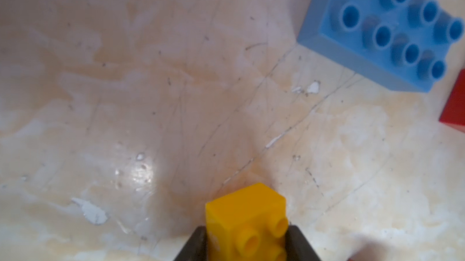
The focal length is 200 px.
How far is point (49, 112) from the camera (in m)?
0.078
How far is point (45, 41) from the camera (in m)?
0.074
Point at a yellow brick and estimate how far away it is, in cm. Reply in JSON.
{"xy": [247, 224], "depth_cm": 8.1}
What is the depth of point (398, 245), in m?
0.135
